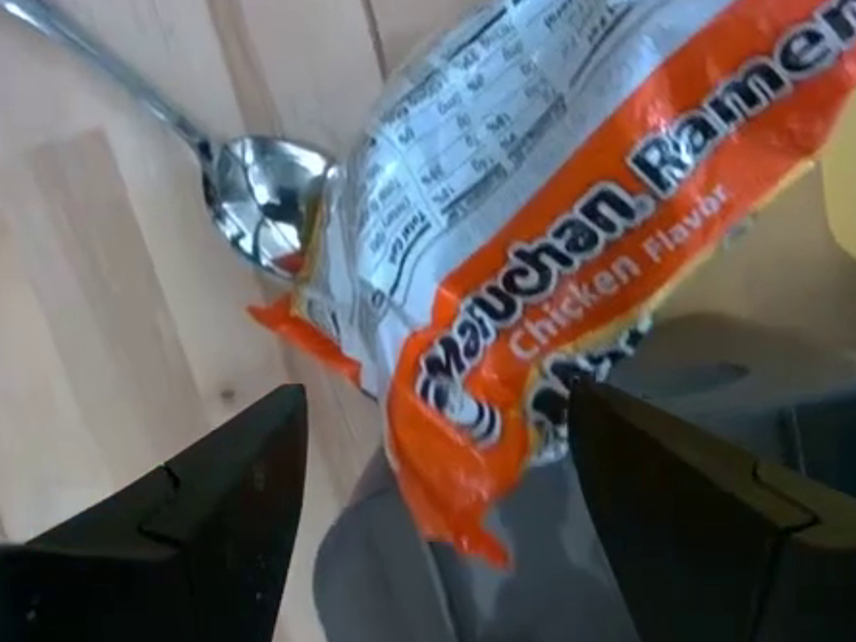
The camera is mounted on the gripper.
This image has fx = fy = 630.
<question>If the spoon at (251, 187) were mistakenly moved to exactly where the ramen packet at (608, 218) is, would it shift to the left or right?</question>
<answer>right</answer>
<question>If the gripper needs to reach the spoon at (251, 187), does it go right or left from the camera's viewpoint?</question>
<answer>left</answer>
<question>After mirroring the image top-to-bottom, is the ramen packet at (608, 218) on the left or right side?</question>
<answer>right</answer>
